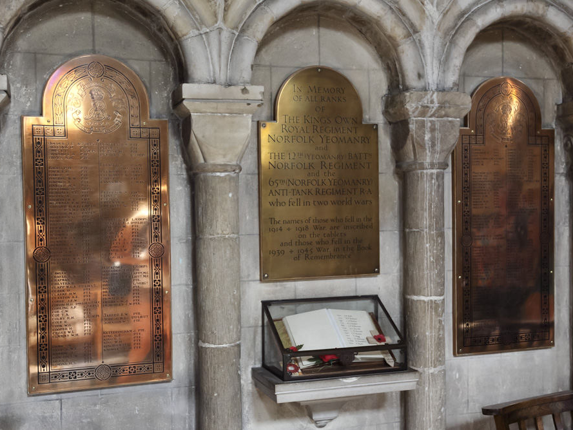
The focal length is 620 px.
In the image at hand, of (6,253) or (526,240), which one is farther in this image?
(526,240)

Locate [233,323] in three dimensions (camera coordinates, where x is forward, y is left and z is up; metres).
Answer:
(3.34, 0.28, -0.59)

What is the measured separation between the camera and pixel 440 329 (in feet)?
12.2

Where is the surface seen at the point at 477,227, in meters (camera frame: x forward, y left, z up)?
(3.94, -1.23, -0.08)

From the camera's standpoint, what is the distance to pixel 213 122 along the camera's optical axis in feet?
10.6

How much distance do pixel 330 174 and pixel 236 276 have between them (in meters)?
0.85

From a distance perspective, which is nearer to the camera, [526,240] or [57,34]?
[57,34]

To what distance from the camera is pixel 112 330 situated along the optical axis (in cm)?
336

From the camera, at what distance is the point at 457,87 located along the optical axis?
3690 millimetres

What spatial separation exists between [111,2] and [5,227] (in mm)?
1317

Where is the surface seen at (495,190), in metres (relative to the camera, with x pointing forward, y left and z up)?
(3.96, -1.35, 0.16)

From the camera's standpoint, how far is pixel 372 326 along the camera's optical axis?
11.9 feet

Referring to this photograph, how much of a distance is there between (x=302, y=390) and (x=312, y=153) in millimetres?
1350

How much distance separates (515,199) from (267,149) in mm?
1683

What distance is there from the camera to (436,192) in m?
3.68

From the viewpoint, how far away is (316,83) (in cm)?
366

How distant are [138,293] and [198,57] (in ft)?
4.29

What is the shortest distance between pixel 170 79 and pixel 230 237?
96 cm

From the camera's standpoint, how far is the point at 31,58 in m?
3.26

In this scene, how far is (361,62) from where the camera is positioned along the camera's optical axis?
12.5 feet
